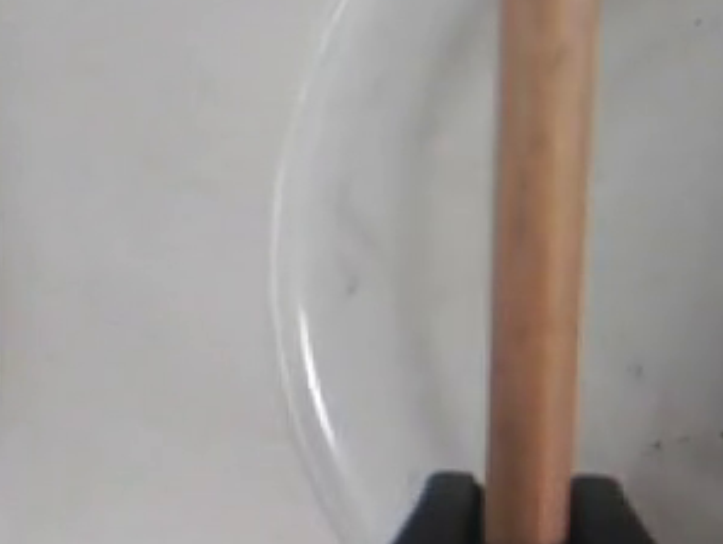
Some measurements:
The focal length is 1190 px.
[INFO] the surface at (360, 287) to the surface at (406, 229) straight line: 1 cm
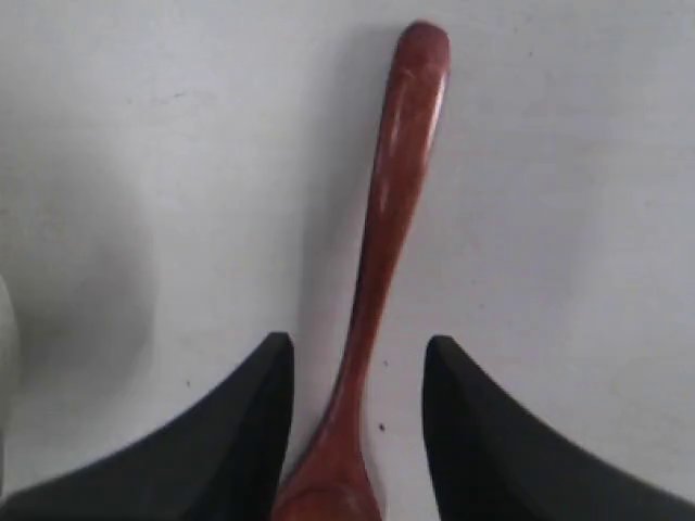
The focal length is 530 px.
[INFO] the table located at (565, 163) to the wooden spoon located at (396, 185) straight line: 5 cm
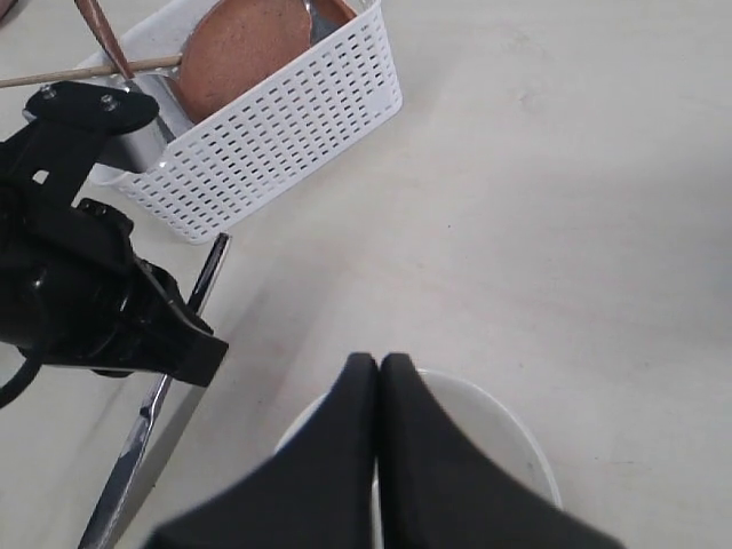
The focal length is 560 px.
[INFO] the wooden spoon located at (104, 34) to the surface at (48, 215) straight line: 22 cm
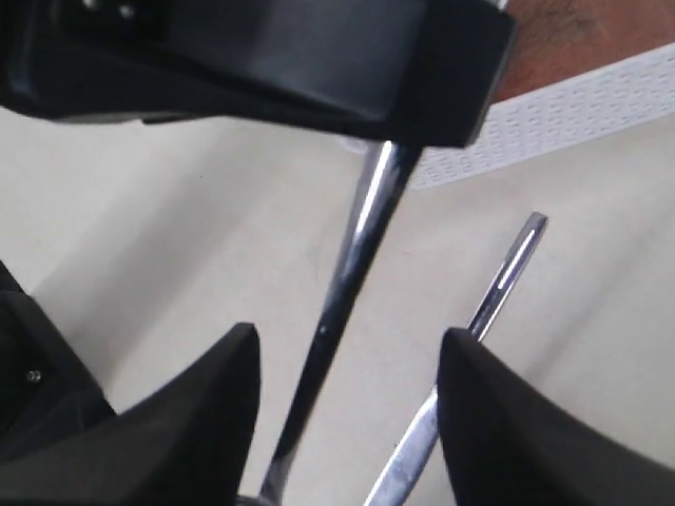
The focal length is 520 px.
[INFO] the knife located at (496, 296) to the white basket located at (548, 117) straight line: 10 cm
